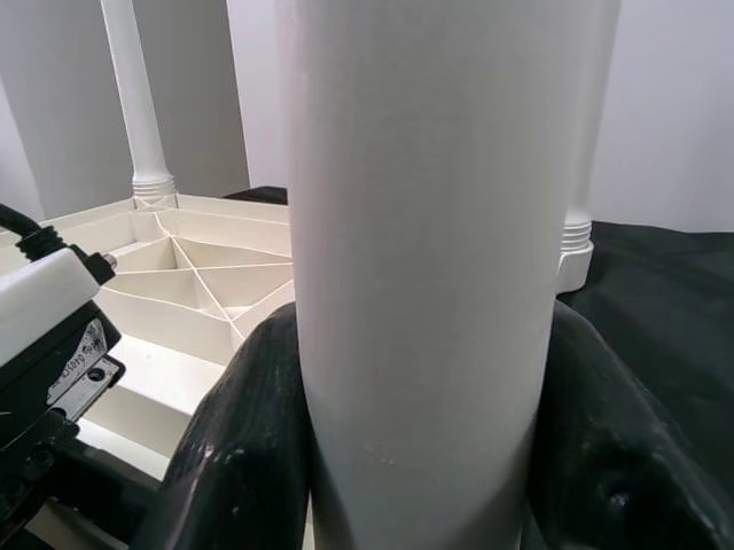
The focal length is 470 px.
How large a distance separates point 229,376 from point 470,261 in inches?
1.40

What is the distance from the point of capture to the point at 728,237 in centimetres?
46.3

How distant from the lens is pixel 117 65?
1.642ft

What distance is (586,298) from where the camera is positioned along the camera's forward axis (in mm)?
381

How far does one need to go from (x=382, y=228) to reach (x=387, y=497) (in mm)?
36

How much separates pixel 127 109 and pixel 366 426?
1.868 ft

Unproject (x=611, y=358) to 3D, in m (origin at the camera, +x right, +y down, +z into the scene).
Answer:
(0.033, 0.012, 0.062)

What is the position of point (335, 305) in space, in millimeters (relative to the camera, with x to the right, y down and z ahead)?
(-4, 4, 56)

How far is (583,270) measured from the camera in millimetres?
398

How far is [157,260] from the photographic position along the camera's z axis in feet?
1.326

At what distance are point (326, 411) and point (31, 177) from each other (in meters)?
0.968

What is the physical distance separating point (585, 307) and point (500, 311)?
1.142 feet

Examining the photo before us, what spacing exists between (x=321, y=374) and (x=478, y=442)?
0.022 meters

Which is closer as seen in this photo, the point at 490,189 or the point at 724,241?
the point at 490,189

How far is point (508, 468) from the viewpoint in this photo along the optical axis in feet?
0.201

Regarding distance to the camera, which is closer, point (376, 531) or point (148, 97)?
point (376, 531)

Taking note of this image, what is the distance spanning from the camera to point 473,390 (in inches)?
2.20

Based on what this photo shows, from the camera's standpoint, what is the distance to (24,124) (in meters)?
0.794

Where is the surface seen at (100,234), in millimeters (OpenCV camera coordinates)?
(-276, -40, 472)

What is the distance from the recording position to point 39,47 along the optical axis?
790 millimetres

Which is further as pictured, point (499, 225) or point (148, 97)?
point (148, 97)
